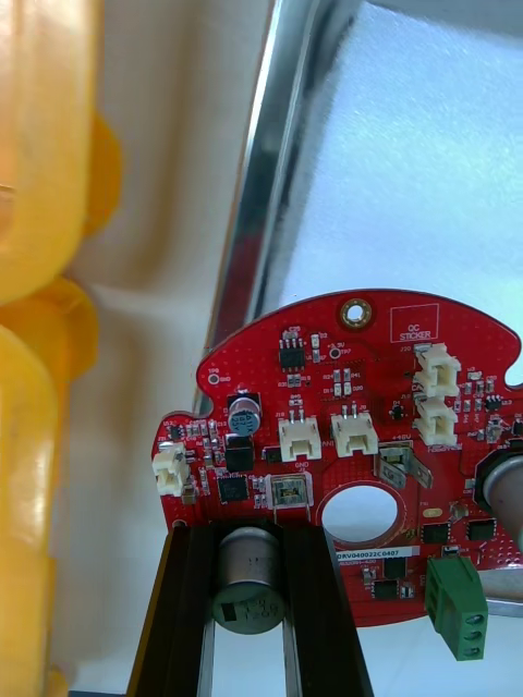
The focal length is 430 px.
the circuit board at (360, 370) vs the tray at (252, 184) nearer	the circuit board
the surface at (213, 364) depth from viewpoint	0.09 m
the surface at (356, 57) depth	0.14 m
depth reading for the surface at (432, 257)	0.17 m
